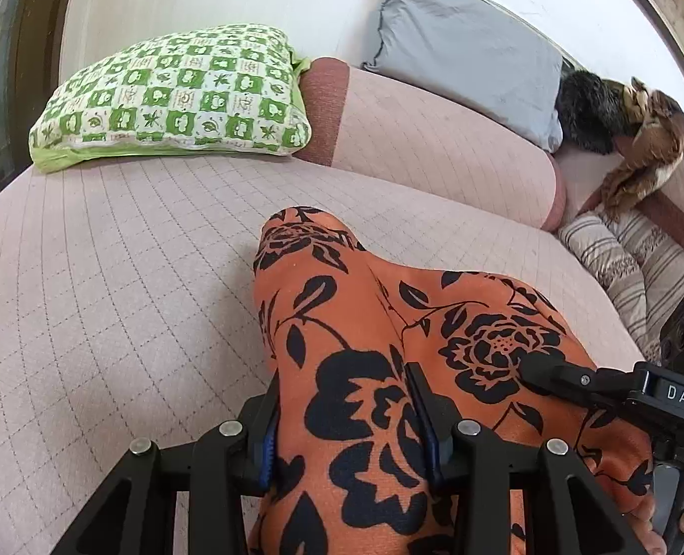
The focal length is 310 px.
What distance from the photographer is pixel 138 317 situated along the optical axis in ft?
0.710

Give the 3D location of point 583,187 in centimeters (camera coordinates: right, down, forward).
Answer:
(77.6, -30.1, 73.2)

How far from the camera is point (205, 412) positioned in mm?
181

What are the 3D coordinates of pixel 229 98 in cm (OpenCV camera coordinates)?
(-17.8, -28.6, 40.4)

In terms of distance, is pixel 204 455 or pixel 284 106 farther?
pixel 284 106

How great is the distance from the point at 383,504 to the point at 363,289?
0.294ft

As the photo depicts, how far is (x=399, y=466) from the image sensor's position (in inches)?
2.61

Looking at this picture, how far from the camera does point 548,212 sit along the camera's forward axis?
0.735 m

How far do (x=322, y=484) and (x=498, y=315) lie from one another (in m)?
0.164

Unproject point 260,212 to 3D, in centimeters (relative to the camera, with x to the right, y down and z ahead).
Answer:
(-10.7, -8.6, 38.8)

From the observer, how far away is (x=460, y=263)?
0.440 m

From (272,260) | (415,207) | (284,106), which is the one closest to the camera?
(272,260)

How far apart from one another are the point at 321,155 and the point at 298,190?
190 millimetres

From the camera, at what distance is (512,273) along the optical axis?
1.532 ft

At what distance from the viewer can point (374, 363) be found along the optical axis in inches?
3.65

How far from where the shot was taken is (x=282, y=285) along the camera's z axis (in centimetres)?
14.0

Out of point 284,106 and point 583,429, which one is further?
point 284,106

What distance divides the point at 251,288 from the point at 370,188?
1.144 feet

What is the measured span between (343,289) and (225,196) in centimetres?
33.4

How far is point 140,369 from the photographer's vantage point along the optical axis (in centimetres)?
18.5

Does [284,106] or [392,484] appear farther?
[284,106]

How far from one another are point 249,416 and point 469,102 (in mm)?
860

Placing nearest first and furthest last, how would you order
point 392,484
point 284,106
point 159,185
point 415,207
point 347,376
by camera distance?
point 392,484 → point 347,376 → point 159,185 → point 284,106 → point 415,207
